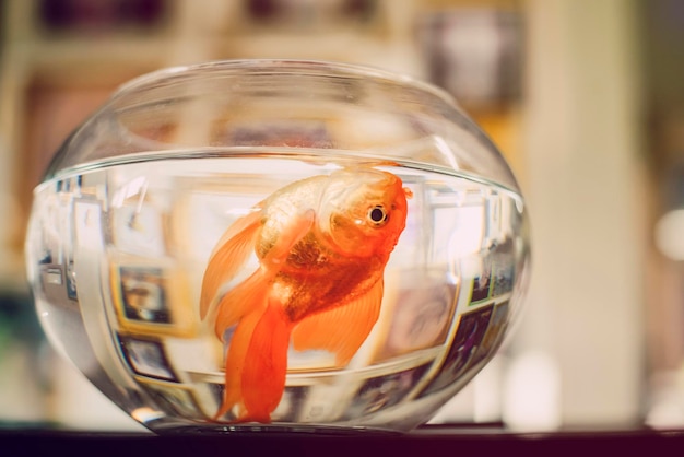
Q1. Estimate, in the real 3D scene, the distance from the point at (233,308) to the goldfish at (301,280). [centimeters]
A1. It's about 2.8 cm.

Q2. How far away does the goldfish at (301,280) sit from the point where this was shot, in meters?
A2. Maybe 0.424 m.

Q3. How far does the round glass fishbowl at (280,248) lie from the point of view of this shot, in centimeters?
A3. 42.0 cm, roughly.

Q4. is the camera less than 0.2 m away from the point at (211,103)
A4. No

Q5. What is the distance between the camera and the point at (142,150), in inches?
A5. Maybe 18.0 in.

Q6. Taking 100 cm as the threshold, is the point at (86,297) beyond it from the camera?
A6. No

